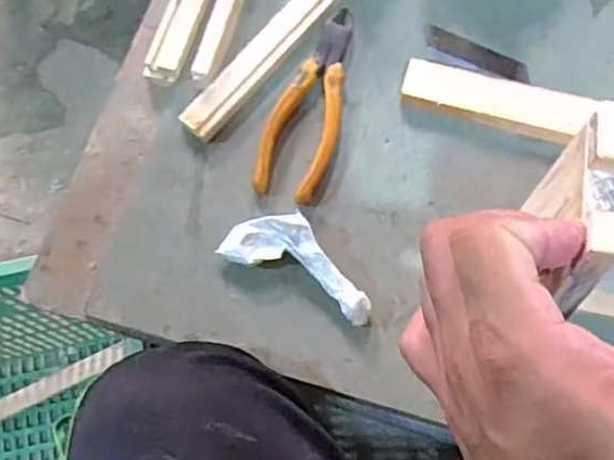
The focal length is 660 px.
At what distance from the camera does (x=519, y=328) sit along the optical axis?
206 mm

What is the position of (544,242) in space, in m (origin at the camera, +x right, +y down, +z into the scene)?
(0.081, 0.004, 0.225)

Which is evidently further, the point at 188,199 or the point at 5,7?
the point at 5,7

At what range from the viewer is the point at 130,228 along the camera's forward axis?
457mm

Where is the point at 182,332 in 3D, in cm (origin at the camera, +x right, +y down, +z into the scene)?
(-8.1, 6.6, 43.0)

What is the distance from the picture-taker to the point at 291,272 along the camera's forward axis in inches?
17.12

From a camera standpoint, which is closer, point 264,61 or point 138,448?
point 138,448

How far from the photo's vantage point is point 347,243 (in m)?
0.443

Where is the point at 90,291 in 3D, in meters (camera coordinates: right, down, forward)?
(-0.143, 0.041, 0.441)

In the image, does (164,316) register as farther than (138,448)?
Yes

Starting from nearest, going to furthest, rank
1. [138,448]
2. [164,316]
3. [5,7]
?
[138,448]
[164,316]
[5,7]

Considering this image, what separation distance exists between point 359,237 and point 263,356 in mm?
101

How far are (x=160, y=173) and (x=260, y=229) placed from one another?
92 millimetres

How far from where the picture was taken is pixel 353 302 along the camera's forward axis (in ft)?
1.360

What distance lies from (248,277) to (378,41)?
20.7 cm

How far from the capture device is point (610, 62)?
1.617ft

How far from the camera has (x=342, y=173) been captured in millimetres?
461

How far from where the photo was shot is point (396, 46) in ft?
1.631

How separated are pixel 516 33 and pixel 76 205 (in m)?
0.345

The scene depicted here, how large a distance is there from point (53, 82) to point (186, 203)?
2.325ft

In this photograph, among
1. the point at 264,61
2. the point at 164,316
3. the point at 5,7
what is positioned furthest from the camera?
the point at 5,7

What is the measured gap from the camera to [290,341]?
0.425 metres

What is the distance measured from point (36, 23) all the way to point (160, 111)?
74.5 centimetres
